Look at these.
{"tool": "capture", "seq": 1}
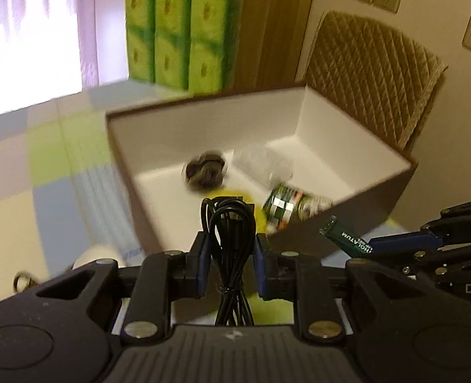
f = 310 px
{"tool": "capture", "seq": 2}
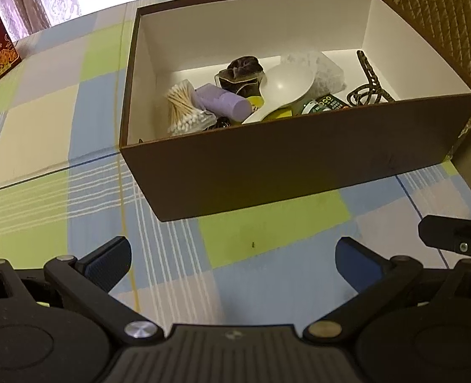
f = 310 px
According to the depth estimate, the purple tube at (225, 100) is 34 cm from the camera.
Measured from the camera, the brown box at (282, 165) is 26 cm away.
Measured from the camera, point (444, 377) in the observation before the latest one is 4 cm away.
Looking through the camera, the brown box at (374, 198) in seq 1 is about 34 cm away.
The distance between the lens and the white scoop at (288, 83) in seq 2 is 37 cm.
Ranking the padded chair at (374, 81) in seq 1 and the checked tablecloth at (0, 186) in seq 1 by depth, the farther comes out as the padded chair.
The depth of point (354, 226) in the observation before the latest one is 36 cm.
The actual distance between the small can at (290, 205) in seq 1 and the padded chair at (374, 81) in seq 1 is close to 58 cm.
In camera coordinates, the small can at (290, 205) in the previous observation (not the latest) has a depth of 40 cm.
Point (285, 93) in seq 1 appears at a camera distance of 49 cm.
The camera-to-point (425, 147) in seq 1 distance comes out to 78 cm.
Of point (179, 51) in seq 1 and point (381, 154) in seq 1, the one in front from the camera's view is point (381, 154) in seq 1.
